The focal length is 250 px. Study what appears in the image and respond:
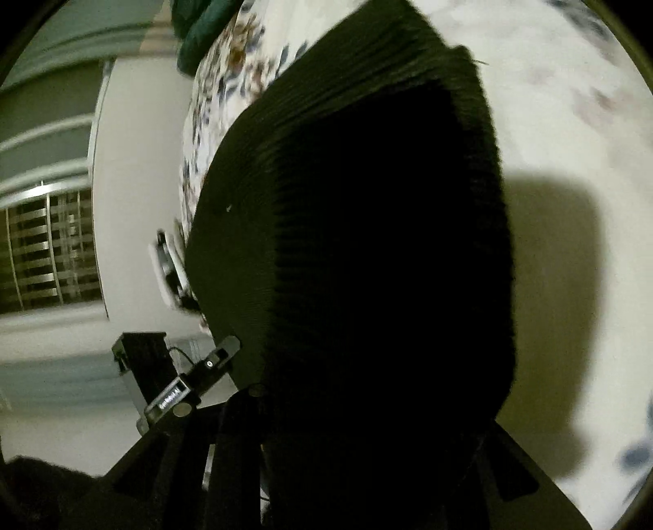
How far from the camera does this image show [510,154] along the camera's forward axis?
0.068 metres

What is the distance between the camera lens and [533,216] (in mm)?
67

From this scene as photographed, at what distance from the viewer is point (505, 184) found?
0.072 metres

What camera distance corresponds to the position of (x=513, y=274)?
0.074 m

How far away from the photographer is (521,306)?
0.075 meters

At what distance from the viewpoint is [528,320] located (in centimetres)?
7.3

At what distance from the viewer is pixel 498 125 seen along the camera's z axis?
6.8 centimetres

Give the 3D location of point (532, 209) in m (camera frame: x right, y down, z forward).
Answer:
(0.076, -0.024, 0.066)

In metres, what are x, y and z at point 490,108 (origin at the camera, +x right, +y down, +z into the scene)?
(0.066, -0.067, 0.067)

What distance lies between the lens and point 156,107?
768 mm

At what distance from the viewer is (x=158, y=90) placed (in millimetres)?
732
